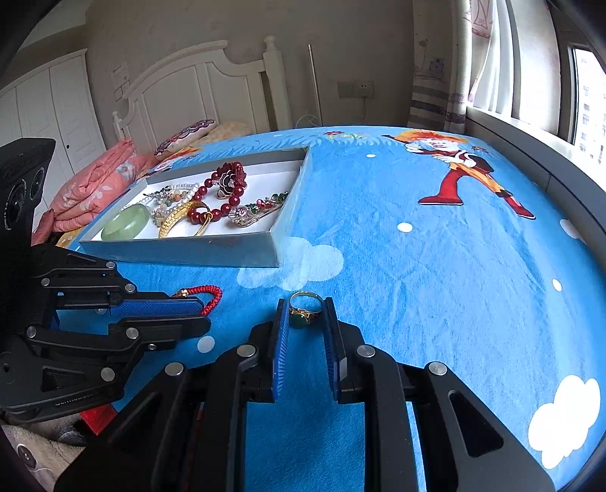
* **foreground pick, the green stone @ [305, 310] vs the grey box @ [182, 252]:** The green stone.
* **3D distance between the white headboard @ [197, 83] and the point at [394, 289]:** 1.490 m.
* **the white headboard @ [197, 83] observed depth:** 1.002 m.
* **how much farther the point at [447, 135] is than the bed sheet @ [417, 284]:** 0.248 m.
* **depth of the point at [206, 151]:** 0.479 m.
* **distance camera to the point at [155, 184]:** 0.325 m.
